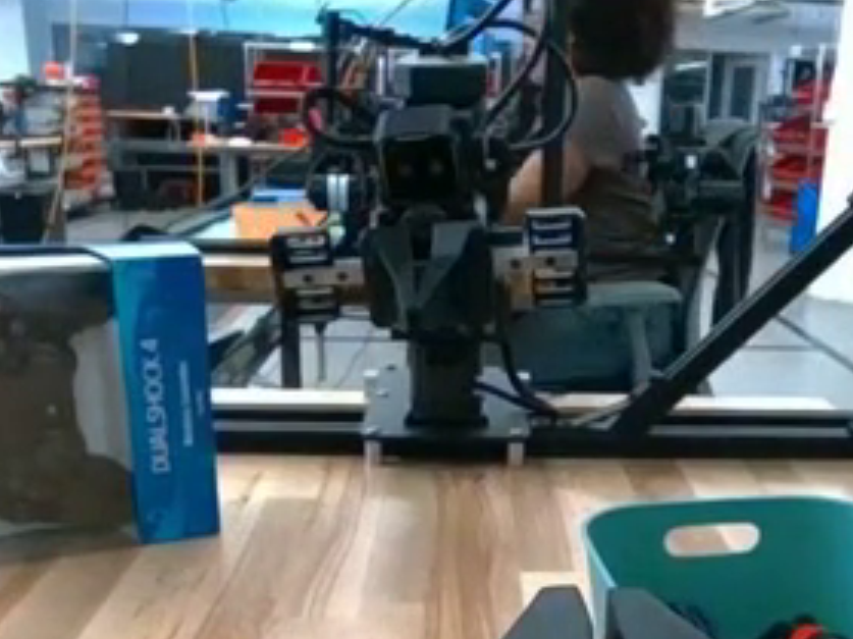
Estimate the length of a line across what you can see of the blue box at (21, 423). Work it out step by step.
True span ~ 15.8 cm
Opposite edges: (9, 248), (30, 535)
Span in pixels = sqrt((30 - 9)**2 + (535 - 248)**2) = 288 px
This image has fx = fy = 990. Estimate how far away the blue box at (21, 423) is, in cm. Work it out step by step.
Depth = focal length * true span / span in pixels = 990 * 15.8 / 288 = 54.3 cm
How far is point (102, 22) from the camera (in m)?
4.455
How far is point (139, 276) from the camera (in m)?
0.529
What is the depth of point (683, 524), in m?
0.449
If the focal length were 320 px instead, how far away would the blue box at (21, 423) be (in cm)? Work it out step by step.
Depth = focal length * true span / span in pixels = 320 * 15.8 / 288 = 17.6 cm
